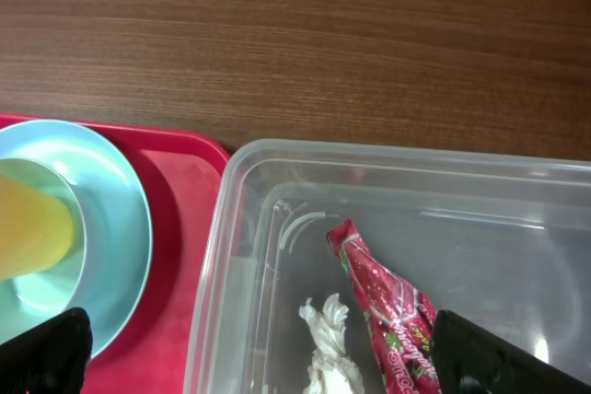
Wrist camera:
What's the forward offset of the red wrapper from the fingertips along the tool axis? Report lengths in centimeters. Answer in a sentence.
Along the tool axis, the red wrapper sits beyond the tool tip by 9.1 cm.

Which way is the red tray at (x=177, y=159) from the fingertips, left or right, and how far? Report lengths in centimeters. Answer in a sentence.
With respect to the gripper tips, the lateral displacement of the red tray is 6.3 cm left.

Is the closest approach of the TCP's axis to the red wrapper within 5 cm? Yes or no?
no

